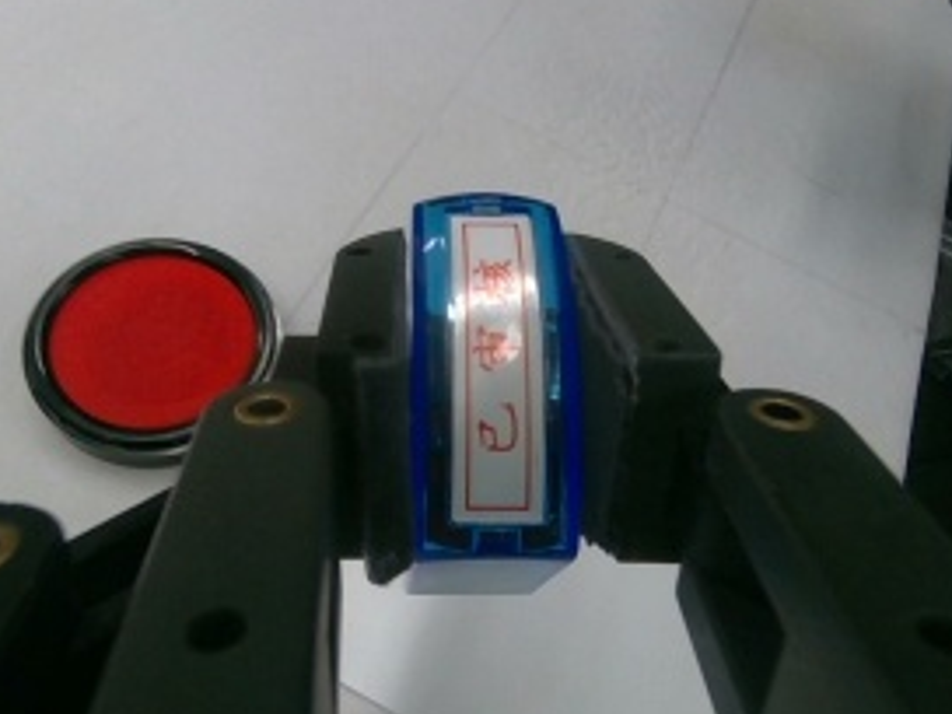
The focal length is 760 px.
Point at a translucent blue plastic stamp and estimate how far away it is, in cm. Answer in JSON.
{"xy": [495, 344], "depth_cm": 8.5}
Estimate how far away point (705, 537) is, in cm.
8.2
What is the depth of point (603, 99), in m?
0.307
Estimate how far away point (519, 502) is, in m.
0.088
